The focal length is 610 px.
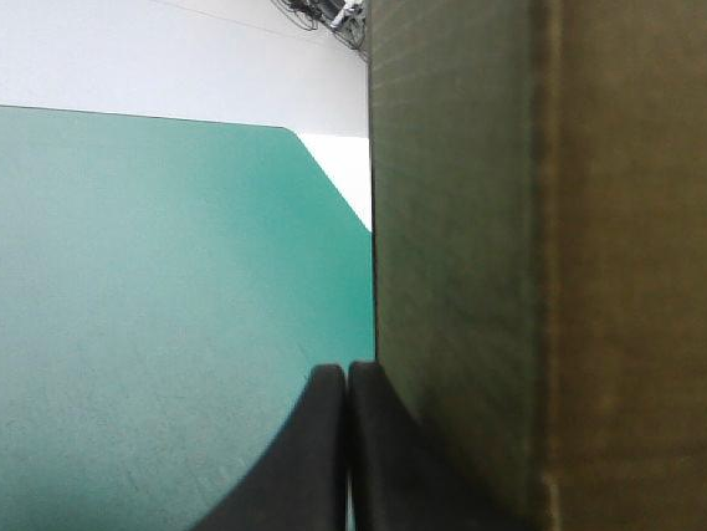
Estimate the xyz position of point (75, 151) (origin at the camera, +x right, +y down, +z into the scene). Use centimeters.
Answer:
(-29.5, -12.2, 64.7)

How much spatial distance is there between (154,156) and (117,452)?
1.253 feet

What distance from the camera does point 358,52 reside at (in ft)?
15.302

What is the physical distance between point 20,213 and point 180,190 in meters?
0.202

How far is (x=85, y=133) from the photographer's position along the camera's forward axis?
67.5cm

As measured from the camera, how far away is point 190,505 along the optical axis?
486 millimetres

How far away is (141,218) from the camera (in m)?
0.651

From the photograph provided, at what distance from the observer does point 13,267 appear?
51.1 cm

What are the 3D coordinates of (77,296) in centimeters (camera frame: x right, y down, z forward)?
(-24.1, 2.7, 53.6)

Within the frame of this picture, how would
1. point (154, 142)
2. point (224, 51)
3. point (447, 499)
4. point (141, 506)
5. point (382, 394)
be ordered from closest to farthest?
1. point (447, 499)
2. point (382, 394)
3. point (141, 506)
4. point (154, 142)
5. point (224, 51)

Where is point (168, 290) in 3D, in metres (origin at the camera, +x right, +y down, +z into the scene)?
(-0.185, 0.025, 0.611)

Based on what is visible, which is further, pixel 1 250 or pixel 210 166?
pixel 210 166

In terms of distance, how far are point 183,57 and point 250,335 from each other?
8.168ft

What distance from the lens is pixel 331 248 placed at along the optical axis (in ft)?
2.856

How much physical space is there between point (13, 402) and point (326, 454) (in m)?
0.437

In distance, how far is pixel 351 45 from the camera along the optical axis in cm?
466.4

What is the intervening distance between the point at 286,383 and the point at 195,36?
9.173 feet

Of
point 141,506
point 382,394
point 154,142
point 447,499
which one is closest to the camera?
point 447,499

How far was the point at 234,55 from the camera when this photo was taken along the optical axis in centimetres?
318.7

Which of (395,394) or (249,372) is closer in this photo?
(395,394)

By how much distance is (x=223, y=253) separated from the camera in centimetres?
70.4

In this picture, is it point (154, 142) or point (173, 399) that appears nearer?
point (173, 399)
